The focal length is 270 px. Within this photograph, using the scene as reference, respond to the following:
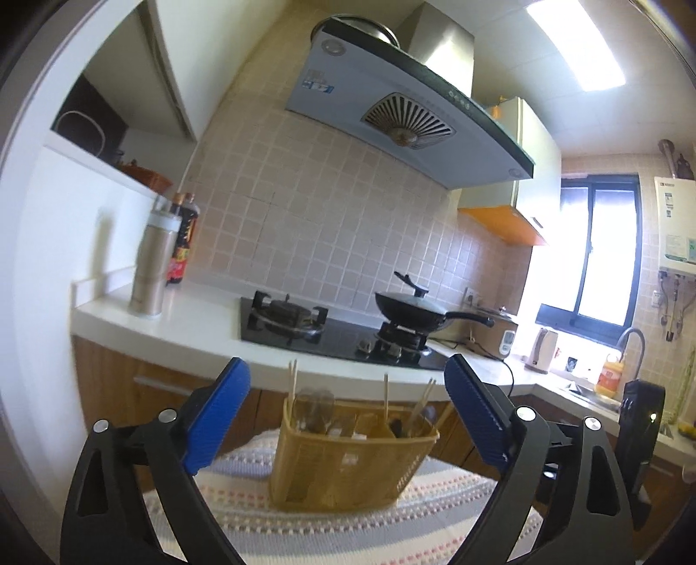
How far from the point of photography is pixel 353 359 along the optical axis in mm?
601

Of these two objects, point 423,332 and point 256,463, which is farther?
point 423,332

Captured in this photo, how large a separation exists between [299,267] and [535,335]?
129.2 cm

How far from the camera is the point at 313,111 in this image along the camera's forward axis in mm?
889

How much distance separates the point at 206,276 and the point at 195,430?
3.140ft

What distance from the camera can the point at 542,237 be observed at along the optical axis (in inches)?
45.05

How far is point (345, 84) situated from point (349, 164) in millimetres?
376

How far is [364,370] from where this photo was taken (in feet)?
1.844

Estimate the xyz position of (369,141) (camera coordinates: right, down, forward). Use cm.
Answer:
(9.1, -64.0, 103.7)

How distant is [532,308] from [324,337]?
144.8 cm

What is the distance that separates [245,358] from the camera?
1.398ft

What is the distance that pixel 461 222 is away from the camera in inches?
51.86

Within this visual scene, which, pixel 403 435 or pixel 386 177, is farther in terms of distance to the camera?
pixel 386 177

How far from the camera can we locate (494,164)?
854mm

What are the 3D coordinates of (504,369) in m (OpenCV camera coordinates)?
(0.667, 0.347, 0.966)

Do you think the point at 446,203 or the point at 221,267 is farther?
the point at 446,203

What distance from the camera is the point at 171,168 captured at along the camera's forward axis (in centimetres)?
74.8
